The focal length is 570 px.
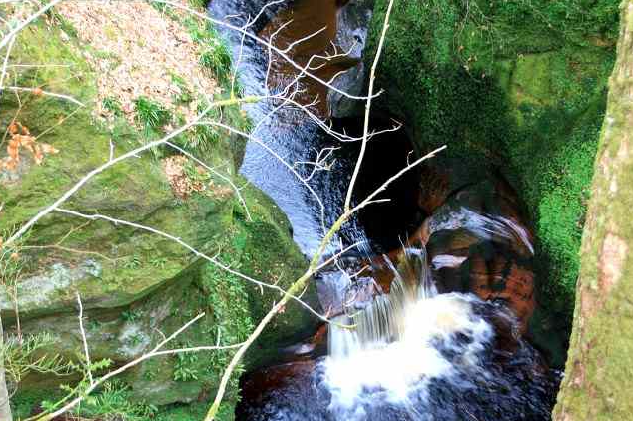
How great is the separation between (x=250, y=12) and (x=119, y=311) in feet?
32.3

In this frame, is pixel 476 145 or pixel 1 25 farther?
pixel 476 145

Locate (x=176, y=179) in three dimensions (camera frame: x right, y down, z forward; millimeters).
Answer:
(-1265, -283, 5085)

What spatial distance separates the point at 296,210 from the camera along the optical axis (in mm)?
9346

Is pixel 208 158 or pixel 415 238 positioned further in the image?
pixel 415 238

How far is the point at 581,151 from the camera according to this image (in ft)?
22.2

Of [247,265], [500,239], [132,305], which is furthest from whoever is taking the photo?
[500,239]

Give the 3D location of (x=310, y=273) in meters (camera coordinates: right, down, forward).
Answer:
(-0.03, 0.26, 2.31)

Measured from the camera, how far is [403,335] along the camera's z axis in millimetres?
7867

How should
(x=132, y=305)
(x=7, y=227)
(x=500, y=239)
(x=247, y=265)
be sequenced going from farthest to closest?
1. (x=500, y=239)
2. (x=247, y=265)
3. (x=132, y=305)
4. (x=7, y=227)

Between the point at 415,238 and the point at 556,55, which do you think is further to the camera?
the point at 415,238

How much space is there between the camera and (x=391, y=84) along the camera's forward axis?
30.4 ft

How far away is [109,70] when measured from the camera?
522 centimetres

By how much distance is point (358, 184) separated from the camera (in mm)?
10349

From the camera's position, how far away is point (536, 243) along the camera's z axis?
710cm

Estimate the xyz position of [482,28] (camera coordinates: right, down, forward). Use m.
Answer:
(2.18, -2.39, 7.60)

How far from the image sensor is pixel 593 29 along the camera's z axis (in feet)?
22.4

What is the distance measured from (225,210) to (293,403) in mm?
2769

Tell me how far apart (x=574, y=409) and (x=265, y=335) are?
4.46m

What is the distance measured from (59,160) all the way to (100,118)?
51 cm

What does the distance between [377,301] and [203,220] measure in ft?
11.5

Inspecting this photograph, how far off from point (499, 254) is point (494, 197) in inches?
32.7

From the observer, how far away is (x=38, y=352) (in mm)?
4770
